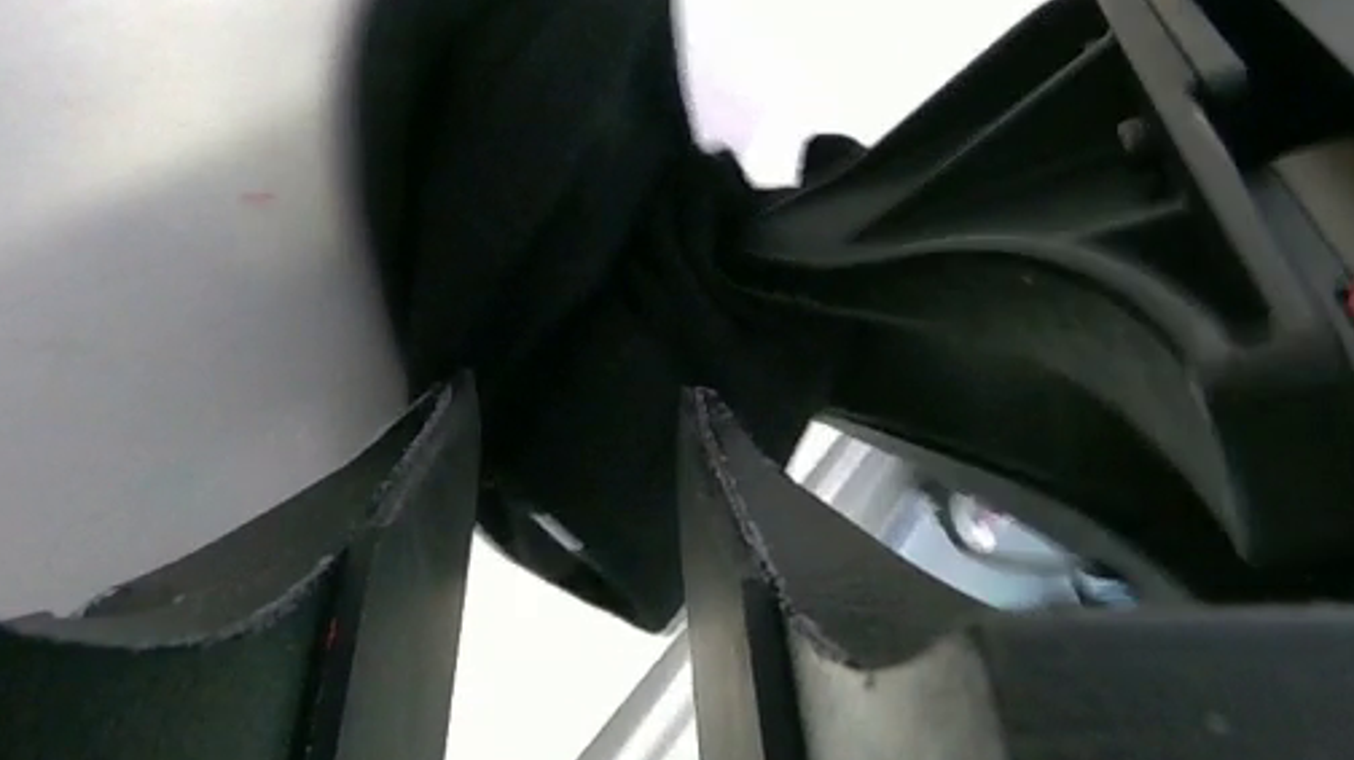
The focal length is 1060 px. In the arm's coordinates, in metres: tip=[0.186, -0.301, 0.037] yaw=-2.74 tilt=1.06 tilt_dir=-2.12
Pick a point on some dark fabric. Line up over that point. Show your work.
Dark fabric: at (554, 221)
Spot straight below the gripper: (475, 371)
Offset right in the picture ≈ 0.014 m
Offset up in the picture ≈ 0.021 m
Picture right, in the arm's axes = (cos(yaw), sin(yaw)) = (cos(-2.74), sin(-2.74)) = (-0.920, -0.391)
Picture up, in the arm's axes = (-sin(yaw), cos(yaw)) = (0.391, -0.920)
Move = offset right · picture right + offset up · picture up = 0.014 · (-0.920, -0.391) + 0.021 · (0.391, -0.920) = (-0.005, -0.025) m
Goal = tip + move = (0.186, -0.301) + (-0.005, -0.025) = (0.181, -0.326) m
Distance to move = √((-0.005)² + (-0.025)²) = 0.025 m
Already lined up (within 0.02 m)? 0.025 ≥ 0.02, so no
